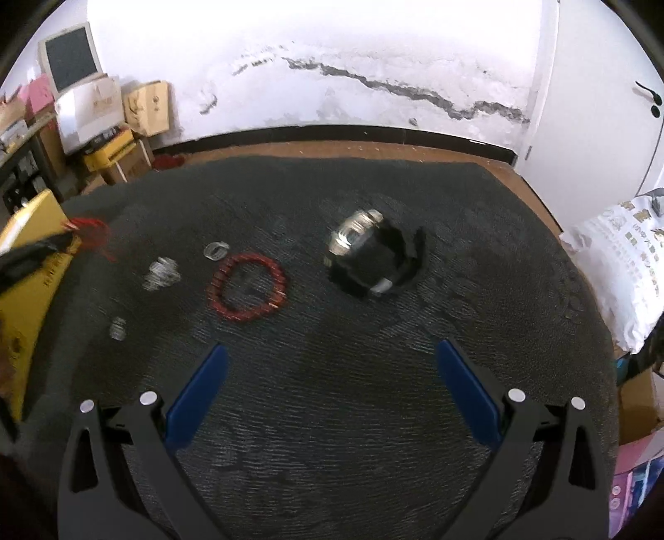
lens-to-point [454, 244] distance: 230mm
measured depth of point [152, 452]: 41mm
point [325, 101] distance to camera: 1194mm
point [500, 376] distance from viewpoint: 149mm
point [294, 138] depth: 1366mm
viewer distance to point [505, 343]: 165mm
range to point [388, 391]: 149mm
